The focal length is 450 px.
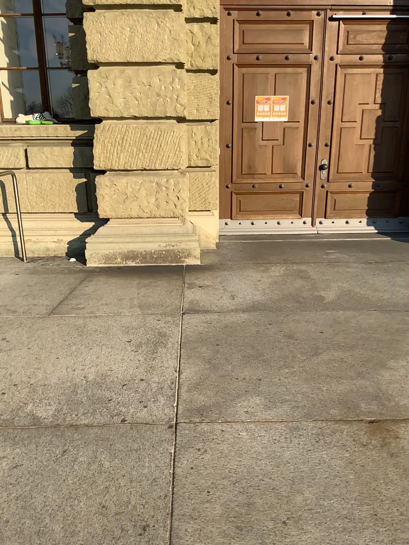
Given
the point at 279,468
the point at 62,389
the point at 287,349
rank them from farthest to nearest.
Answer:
the point at 287,349
the point at 62,389
the point at 279,468

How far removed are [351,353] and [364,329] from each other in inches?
15.2

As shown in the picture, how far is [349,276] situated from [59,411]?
9.65ft

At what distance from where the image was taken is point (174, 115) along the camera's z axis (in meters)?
4.53

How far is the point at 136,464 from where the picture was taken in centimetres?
190

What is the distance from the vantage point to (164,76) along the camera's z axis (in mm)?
4445

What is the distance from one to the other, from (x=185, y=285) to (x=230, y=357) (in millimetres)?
1392

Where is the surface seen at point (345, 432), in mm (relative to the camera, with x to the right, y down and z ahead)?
(655, 768, 2092)

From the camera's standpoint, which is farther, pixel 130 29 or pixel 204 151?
pixel 204 151

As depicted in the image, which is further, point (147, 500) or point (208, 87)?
point (208, 87)

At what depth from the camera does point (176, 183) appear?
475 centimetres

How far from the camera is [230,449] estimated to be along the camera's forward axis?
6.51 feet

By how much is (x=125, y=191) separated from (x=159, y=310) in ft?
5.75

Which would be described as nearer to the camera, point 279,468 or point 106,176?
point 279,468

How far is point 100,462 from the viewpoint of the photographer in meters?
1.91

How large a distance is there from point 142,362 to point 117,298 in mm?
1147

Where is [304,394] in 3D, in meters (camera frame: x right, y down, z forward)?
(0.54, 0.68, 2.41)

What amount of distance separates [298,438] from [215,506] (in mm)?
544

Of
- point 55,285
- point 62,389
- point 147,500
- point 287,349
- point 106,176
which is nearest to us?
point 147,500

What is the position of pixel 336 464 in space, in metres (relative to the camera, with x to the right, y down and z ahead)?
(0.56, 0.83, 1.89)

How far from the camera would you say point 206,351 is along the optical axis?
9.50 ft

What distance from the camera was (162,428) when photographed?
2139 millimetres

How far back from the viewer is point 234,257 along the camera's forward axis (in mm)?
4887
